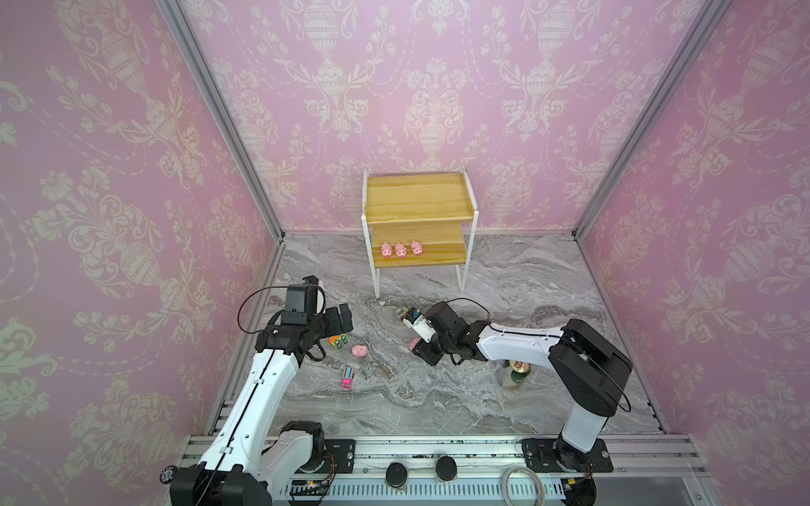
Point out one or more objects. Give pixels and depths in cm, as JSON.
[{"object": "aluminium base rail", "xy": [398, 454], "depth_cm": 76.9}, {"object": "purple drink bottle", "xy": [172, 477], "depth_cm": 38.3}, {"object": "pink blue toy truck", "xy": [347, 374], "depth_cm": 85.3}, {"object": "wooden two-tier shelf white frame", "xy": [409, 220], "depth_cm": 80.3}]
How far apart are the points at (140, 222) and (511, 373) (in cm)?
89.6
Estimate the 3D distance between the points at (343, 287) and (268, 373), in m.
0.59
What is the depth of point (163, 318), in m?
0.71
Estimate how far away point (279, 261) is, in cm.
117.8
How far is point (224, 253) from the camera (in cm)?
93.2
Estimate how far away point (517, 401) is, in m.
0.84
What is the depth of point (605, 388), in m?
0.47
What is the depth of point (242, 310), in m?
0.63
